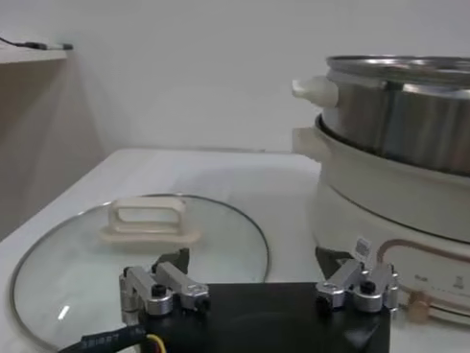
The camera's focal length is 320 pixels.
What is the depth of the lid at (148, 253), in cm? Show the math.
True span ≈ 28.7 cm
Edge pixels: (9, 300), (251, 220)
Apparent span = √((251 - 9)² + (300 - 220)²) = 255 px
Distance from the camera = focal length × true span / apparent span = 320 × 28.7 / 255 = 36.0 cm
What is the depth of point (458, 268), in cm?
25.5
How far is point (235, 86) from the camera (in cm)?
66.3
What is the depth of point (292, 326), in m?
0.14
